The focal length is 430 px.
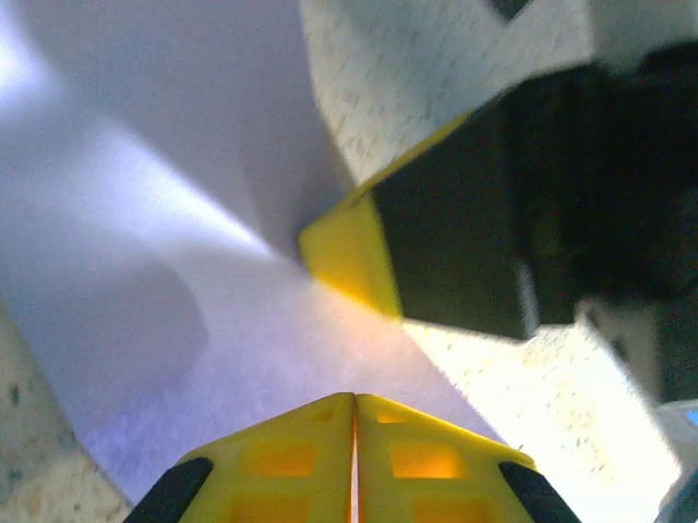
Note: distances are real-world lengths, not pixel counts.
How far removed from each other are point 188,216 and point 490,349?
0.442ft

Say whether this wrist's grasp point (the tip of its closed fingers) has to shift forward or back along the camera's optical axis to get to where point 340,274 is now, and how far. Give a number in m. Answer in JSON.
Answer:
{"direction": "forward", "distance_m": 0.029}

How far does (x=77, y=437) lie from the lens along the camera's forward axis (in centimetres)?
10.1

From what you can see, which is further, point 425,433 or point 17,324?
point 17,324

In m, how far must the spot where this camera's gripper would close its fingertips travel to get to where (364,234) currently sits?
0.043

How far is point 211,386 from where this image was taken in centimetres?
11.9

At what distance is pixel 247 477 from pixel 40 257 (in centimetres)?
7.7

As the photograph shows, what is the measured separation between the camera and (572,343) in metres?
0.219

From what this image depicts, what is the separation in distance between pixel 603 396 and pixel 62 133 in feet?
0.886

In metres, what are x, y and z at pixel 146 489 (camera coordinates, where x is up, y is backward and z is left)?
(-0.059, -0.109, 0.052)

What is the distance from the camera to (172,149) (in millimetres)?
117

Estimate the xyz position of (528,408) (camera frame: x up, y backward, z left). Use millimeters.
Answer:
(-68, -196, -83)

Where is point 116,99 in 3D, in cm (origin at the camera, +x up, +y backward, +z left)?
(4.2, -11.0, 6.1)

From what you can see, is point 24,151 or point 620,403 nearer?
point 24,151

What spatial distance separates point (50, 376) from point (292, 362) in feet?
0.206

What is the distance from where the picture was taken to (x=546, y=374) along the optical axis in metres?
0.205

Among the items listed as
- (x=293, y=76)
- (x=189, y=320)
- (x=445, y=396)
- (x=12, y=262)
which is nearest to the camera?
(x=12, y=262)

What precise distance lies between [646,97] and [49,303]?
0.137 metres

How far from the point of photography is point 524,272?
10.1 cm

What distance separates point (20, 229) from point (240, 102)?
6.7 centimetres

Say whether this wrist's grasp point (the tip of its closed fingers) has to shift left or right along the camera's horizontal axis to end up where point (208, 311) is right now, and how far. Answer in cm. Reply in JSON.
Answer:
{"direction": "left", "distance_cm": 4.1}

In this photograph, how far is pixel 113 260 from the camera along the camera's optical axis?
10.8cm

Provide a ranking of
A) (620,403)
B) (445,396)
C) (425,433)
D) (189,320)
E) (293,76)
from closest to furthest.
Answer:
(425,433) → (189,320) → (293,76) → (445,396) → (620,403)

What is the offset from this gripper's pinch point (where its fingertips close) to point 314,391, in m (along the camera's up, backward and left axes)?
(-0.008, -0.043, 0.012)

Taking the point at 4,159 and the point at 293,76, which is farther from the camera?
the point at 293,76

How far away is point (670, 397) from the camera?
8.3cm

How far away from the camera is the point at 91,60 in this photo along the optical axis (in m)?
0.107
